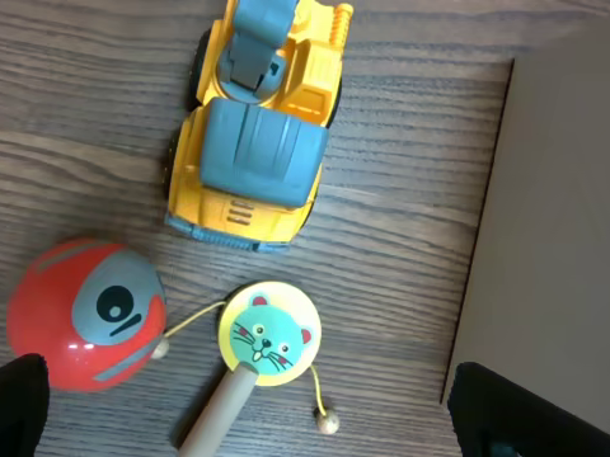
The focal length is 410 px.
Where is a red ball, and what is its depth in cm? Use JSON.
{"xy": [88, 302], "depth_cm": 14.0}
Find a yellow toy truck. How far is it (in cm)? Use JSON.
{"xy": [248, 145], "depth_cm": 13.3}
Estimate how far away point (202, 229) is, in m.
0.169
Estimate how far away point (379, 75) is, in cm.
21.0
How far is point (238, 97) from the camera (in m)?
0.146
